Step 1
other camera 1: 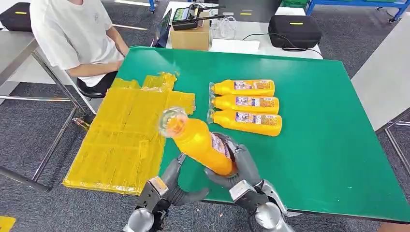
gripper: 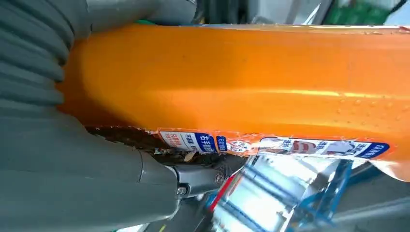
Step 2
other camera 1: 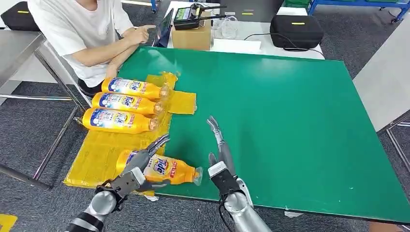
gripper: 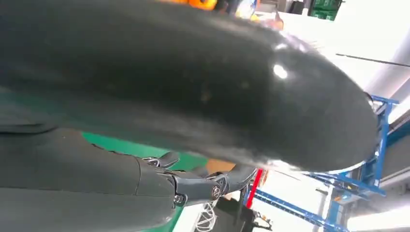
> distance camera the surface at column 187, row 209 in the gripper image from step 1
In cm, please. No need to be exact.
96
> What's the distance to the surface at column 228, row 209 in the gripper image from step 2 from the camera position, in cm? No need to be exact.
91
